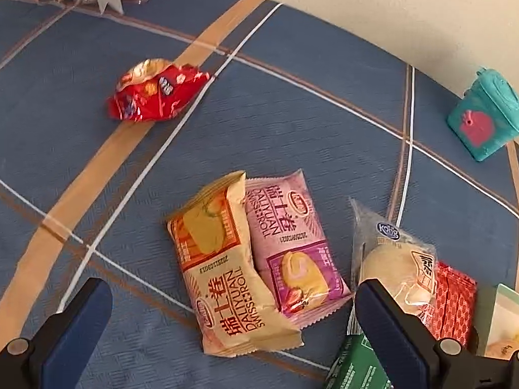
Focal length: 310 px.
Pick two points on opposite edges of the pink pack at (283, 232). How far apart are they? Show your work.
Physical size: about 10.0 cm
Endpoints: (262, 177), (318, 320)
Size in pixels = sqrt((318 - 262)^2 + (320 - 177)^2) = 154 px
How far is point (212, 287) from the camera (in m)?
0.163
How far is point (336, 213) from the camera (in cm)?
23.0
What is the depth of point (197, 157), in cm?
23.6
